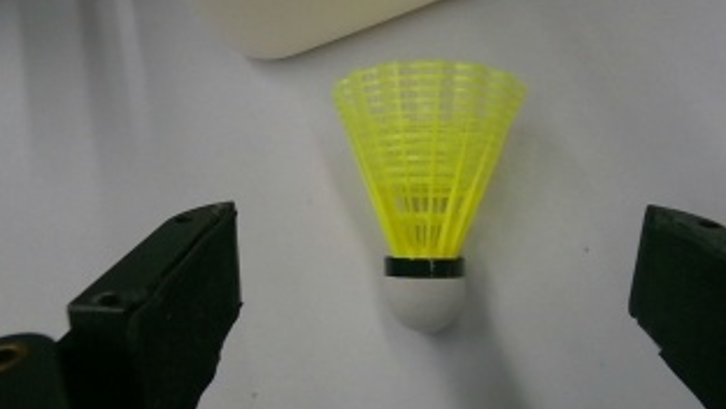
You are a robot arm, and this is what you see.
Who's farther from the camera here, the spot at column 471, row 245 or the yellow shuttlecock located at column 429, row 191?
the spot at column 471, row 245

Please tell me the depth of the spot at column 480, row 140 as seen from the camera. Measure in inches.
approximately 6.1 in

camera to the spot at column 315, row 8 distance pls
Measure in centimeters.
approximately 19.7 cm

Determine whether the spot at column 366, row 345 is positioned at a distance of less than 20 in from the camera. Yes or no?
yes

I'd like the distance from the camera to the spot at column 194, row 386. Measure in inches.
approximately 3.1 in

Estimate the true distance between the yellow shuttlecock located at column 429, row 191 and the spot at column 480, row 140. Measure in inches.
approximately 0.9 in

